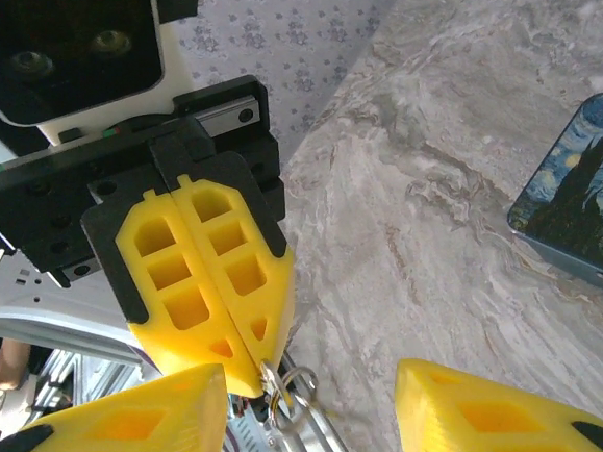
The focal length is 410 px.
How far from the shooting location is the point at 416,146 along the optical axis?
1.782 ft

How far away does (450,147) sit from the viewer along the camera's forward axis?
49.8cm

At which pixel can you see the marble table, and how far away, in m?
(440, 236), 0.455 m

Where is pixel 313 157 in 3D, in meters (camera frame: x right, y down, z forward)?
(0.022, -0.119, 0.711)

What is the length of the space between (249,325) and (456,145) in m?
0.45

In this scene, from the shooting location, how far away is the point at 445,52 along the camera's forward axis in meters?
0.58

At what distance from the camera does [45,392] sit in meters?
1.16

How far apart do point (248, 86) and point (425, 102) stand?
1.537 feet

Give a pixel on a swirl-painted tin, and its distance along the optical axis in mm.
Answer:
[581, 183], 294 mm

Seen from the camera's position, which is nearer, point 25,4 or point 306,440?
point 25,4

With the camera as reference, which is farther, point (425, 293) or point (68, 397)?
point (68, 397)

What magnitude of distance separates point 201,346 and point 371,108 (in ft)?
1.97

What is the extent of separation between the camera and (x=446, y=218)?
0.46m

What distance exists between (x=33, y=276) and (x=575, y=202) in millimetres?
487

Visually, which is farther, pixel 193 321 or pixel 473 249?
pixel 473 249

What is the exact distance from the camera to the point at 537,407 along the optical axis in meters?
0.07

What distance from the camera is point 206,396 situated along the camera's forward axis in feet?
0.26

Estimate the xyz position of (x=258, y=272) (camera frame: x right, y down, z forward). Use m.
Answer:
(-0.013, 0.014, 0.125)

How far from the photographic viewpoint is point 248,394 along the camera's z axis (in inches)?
4.52
